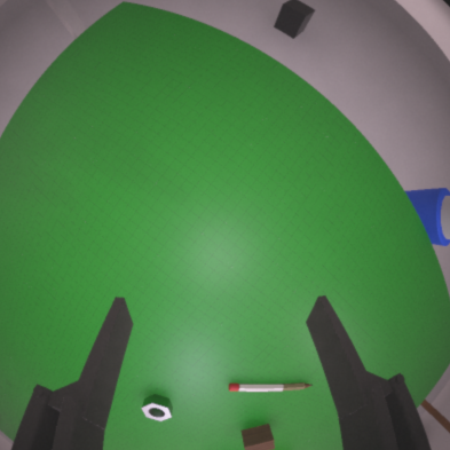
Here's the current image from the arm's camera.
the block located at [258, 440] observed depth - 18.9 cm
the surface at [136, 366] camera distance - 20.1 cm
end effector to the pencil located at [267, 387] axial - 1.6 cm
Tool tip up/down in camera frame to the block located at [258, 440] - Down
